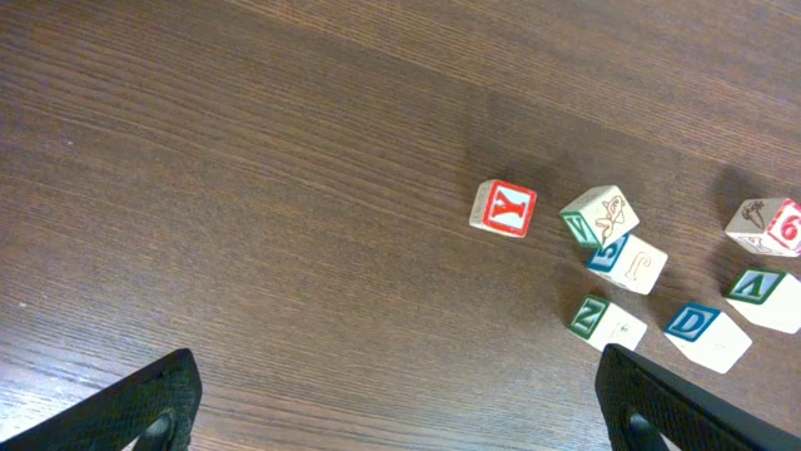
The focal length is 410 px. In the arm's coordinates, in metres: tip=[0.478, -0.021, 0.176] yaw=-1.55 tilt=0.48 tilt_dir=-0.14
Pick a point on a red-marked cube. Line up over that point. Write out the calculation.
Red-marked cube: at (505, 202)
Spot straight below the gripper: (378, 281)
Error right in the picture ≈ 0.078 m
Error up in the picture ≈ 0.052 m
Picture right, in the arm's axes = (cos(yaw), sin(yaw)) = (cos(-1.55), sin(-1.55)) = (0.021, -1.000)
Picture up, in the arm's axes = (-sin(yaw), cos(yaw)) = (1.000, 0.021)
Move = error right × picture right + error up × picture up = 0.078 × (0.021, -1.000) + 0.052 × (1.000, 0.021) = (0.054, -0.077) m
Goal = tip + move = (0.478, -0.021) + (0.054, -0.077) = (0.532, -0.098) m
Distance to move = √(0.054² + (-0.077)²) = 0.094 m
Already lined up (within 0.02 m)? 0.094 ≥ 0.02, so no
